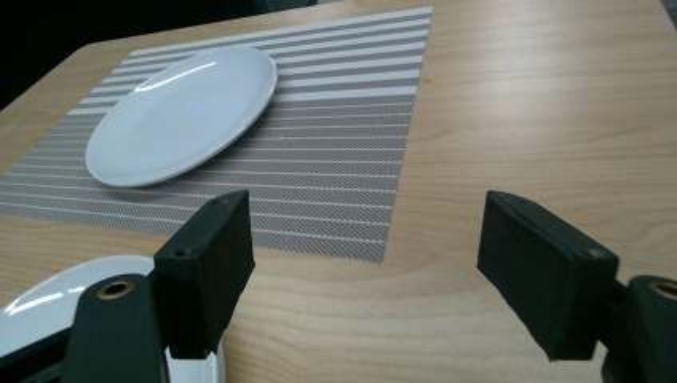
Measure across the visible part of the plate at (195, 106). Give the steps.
Real span ≈ 19.8 cm
Edge pixels: (89, 172), (273, 62)
Span in the image = √((273 − 89)² + (172 − 62)²) = 214 px
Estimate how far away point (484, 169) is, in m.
0.220
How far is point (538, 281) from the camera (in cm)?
7.5
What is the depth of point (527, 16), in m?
0.308
